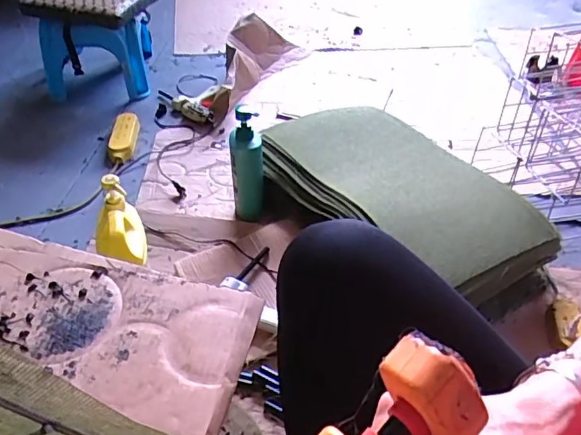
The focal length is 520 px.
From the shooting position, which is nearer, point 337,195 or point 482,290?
point 482,290

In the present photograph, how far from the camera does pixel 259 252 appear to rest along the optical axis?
103.8cm

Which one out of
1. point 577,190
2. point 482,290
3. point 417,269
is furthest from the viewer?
point 577,190

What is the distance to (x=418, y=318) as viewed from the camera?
0.488 meters

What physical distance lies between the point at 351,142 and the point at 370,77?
23.41 inches

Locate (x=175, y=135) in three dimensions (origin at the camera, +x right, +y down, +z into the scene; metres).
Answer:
(-0.303, -0.217, 1.379)

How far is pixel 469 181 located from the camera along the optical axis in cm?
106.7

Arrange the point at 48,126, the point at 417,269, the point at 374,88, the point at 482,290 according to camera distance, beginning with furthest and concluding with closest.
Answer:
the point at 374,88 → the point at 48,126 → the point at 482,290 → the point at 417,269

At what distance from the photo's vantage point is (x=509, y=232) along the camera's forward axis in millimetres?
934

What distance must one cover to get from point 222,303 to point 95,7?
3.549ft

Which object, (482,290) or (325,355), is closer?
(325,355)

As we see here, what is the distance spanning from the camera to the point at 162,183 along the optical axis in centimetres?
122.4

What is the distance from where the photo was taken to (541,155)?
46.36 inches

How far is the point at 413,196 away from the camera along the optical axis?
0.986 meters

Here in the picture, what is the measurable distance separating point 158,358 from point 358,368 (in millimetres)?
192

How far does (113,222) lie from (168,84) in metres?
0.877

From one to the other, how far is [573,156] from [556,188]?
84mm

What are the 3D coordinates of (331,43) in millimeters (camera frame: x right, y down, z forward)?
(146, -626, 1870)

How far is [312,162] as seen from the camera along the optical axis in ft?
3.499

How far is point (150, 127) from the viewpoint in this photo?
140.6cm

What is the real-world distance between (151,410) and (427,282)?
0.268m

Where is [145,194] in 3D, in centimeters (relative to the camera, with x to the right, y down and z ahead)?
(-33.4, -5.3, 120.6)

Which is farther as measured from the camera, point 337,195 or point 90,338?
point 337,195
